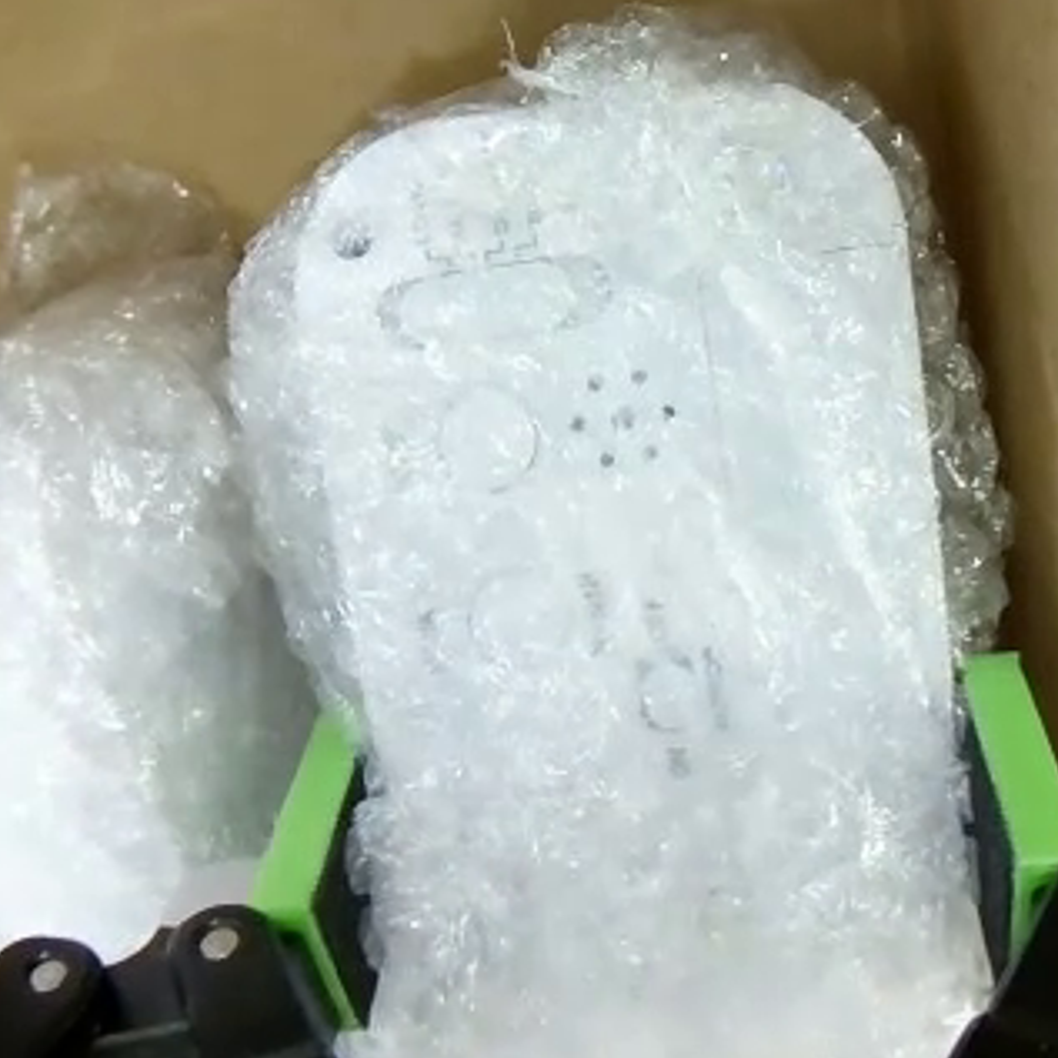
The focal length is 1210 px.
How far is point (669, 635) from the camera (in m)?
0.121
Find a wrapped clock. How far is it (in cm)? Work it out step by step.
Pixel: (602, 572)
Edge pixels: (285, 595), (945, 574)
Span in pixels = sqrt((945 - 285)^2 + (595 - 574)^2) = 660 px
Real span: about 7.0 cm
Distance = focal length * real span / span in pixels = 1210 * 7.0 / 660 = 12.8 cm
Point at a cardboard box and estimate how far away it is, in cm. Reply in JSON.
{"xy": [1052, 135], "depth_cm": 12.8}
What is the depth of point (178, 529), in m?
0.129
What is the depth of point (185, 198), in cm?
18.1
